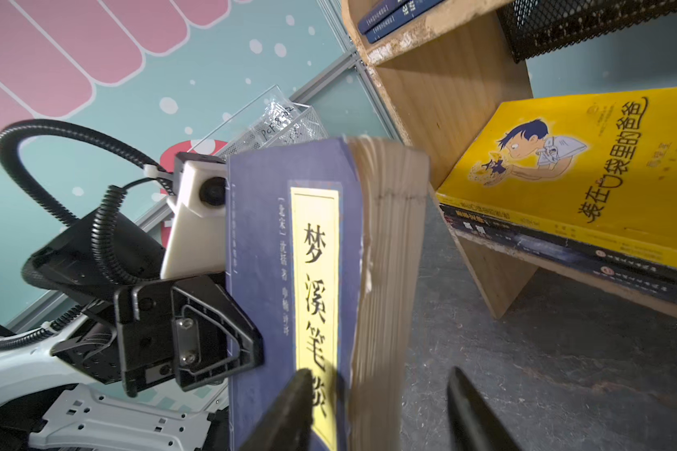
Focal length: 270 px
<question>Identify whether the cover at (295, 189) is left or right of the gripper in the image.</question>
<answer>Left, I think.</answer>
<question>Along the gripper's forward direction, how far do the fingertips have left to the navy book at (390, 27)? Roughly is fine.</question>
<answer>196 millimeters.</answer>
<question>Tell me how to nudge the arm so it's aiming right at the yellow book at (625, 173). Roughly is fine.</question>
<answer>Translate 188 millimeters right and 33 millimeters up.</answer>
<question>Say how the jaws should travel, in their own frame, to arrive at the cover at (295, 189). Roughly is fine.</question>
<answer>It's 31 millimeters left, 54 millimeters up and 40 millimeters forward.</answer>
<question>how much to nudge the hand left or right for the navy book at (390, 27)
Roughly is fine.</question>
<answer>Just about 12 millimeters right.</answer>
